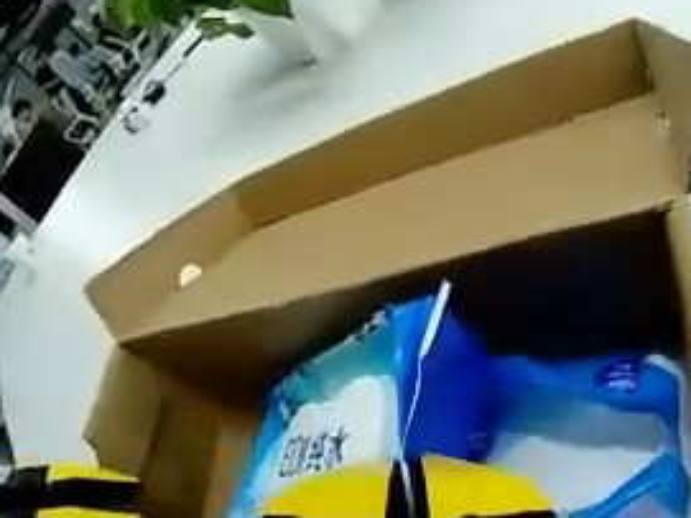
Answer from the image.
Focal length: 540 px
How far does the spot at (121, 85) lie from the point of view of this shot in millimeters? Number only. 5303
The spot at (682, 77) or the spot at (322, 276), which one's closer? spot at (682, 77)
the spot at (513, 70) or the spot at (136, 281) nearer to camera spot at (513, 70)
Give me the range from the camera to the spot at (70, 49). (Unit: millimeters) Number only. 5211
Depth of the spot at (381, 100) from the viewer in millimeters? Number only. 438
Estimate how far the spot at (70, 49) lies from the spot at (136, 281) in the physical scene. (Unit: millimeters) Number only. 6219
